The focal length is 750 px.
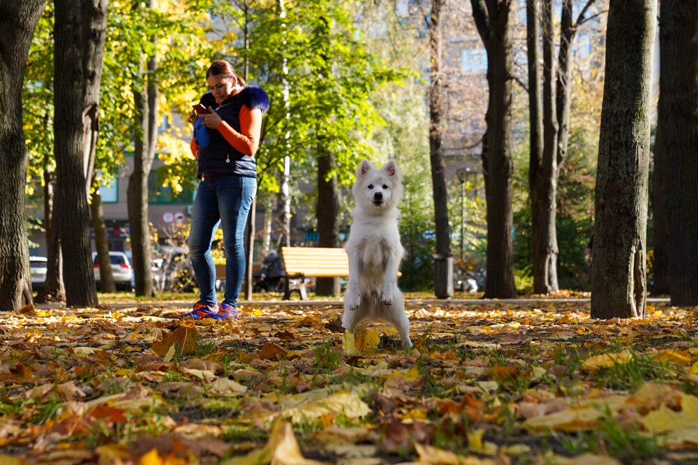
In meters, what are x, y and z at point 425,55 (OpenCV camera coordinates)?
(2.47, -5.71, 24.14)

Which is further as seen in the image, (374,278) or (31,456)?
(374,278)

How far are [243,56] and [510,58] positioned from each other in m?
5.28

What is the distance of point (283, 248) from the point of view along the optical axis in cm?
1503

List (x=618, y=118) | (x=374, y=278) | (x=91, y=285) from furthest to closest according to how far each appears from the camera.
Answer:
1. (x=91, y=285)
2. (x=618, y=118)
3. (x=374, y=278)

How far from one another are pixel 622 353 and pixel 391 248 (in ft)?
6.51

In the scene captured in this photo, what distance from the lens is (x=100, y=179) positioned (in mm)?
21000

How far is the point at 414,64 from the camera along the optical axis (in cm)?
2436

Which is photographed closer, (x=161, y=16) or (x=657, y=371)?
(x=657, y=371)

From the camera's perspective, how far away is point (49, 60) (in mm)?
16906

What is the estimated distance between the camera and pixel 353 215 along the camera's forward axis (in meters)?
5.92

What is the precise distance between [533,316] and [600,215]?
5.38 feet

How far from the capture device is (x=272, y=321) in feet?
25.8

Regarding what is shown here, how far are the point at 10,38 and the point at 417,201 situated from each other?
27539 millimetres

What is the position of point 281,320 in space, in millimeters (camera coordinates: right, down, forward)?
(-714, 937, 7934)

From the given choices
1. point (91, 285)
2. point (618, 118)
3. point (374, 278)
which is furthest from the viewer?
point (91, 285)

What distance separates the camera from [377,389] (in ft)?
11.0

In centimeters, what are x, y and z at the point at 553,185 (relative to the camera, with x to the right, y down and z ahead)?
(482, -111, 1764)

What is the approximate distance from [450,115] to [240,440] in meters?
25.6

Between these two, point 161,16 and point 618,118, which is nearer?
point 618,118

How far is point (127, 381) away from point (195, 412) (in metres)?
0.72

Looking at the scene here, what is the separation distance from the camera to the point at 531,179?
18312mm

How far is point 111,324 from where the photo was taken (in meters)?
7.36
